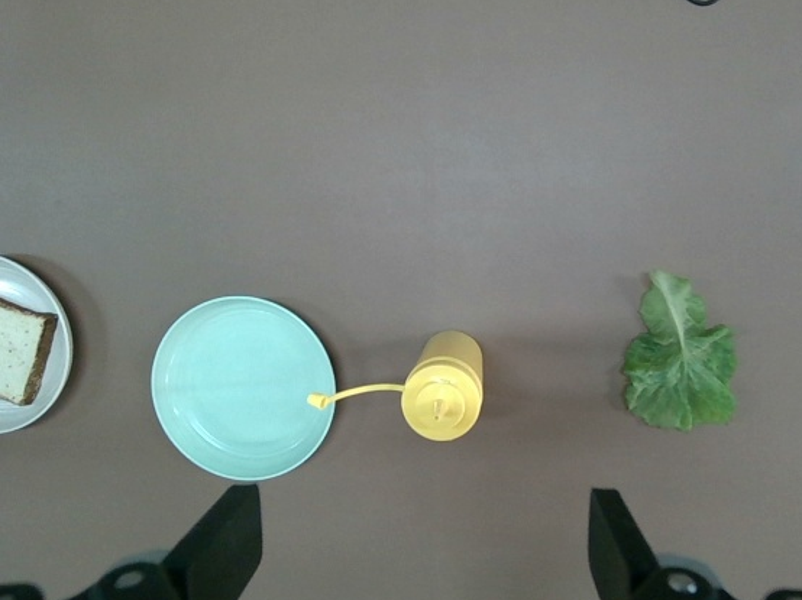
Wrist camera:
If the round mint-green plate at (239, 362) slid sideways at a constant speed, which way, left or right, would get it out of the photo later?
a: right
b: left
-> a
A hand reaching in from which edge of the photo is more likely to knock the round mint-green plate at (239, 362), left or right?
a: right
b: left
-> b
If you faced the camera, which of your ears, right or left, would be farther from the leaf?
a: left
b: right
-> b
